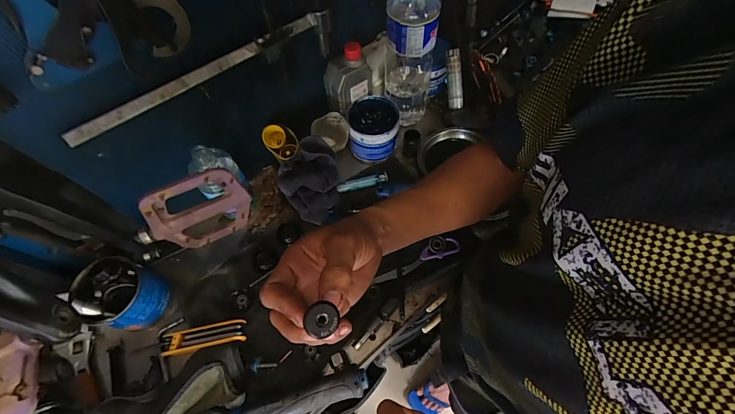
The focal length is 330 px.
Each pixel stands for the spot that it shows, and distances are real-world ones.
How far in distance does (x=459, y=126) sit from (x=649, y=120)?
508 millimetres

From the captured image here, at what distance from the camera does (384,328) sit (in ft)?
1.74

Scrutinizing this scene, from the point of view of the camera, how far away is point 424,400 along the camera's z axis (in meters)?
1.19

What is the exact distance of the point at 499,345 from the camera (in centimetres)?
33.1

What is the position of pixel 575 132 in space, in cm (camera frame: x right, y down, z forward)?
(15.5, -5.6, 24.7)

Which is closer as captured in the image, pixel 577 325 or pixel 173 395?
pixel 577 325

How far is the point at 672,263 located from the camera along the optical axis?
0.591 ft

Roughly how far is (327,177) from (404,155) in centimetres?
18.8

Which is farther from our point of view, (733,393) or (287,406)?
(287,406)

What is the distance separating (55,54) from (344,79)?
38.9 cm

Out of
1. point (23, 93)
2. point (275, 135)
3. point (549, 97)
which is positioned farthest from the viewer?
point (275, 135)

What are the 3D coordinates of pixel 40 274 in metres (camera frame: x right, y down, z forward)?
(-0.501, 0.103, 0.514)

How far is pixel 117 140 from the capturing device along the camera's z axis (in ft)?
1.69

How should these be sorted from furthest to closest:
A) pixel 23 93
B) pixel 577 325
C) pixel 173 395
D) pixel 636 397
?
1. pixel 173 395
2. pixel 23 93
3. pixel 577 325
4. pixel 636 397

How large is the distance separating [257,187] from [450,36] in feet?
1.79

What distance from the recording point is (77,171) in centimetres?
49.4

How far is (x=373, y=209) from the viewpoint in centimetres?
36.2

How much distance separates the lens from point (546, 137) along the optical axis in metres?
0.33

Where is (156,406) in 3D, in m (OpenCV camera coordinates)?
(-0.292, 0.276, 0.462)

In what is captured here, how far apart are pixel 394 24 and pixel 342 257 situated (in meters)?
0.44

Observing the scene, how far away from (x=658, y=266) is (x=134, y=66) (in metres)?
0.55

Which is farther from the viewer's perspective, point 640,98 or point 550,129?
point 550,129

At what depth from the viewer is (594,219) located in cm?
21.9
